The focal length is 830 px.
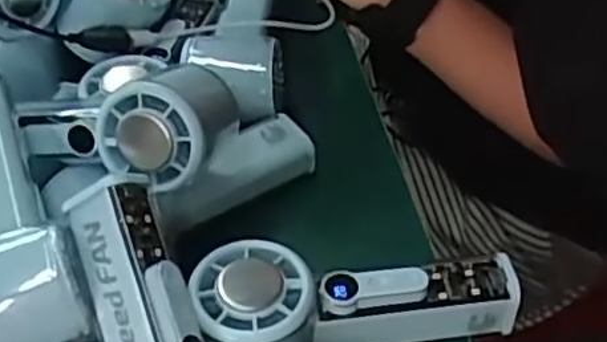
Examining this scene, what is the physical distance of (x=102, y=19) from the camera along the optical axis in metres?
0.54

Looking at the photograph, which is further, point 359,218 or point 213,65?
point 359,218

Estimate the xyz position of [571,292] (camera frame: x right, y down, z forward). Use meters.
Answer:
(0.223, 0.101, 0.689)

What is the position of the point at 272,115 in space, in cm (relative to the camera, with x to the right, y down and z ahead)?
(-1.9, -3.4, 50.1)

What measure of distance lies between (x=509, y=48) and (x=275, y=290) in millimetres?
209

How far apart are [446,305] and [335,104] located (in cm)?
20.0

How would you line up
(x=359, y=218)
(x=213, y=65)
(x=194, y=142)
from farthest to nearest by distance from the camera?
(x=359, y=218) > (x=213, y=65) > (x=194, y=142)

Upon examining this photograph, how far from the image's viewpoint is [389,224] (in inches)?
25.20

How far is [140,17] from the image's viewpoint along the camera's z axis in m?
0.52

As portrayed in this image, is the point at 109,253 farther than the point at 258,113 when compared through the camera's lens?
No

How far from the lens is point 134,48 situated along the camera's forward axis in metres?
0.51

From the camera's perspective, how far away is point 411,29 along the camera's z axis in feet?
1.90

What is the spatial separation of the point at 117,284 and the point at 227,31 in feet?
0.76

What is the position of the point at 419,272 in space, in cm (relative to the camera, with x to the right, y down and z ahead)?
(5.5, 4.8, 39.4)

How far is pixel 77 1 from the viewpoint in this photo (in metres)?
0.53

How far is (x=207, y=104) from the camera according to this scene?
438 mm

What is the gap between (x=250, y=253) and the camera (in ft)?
1.28

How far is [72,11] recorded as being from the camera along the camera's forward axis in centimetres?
54.2

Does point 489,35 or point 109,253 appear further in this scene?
point 489,35

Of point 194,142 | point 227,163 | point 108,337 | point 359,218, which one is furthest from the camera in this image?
point 359,218

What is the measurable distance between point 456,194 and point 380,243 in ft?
0.25

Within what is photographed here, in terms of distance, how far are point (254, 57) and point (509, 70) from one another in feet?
0.51
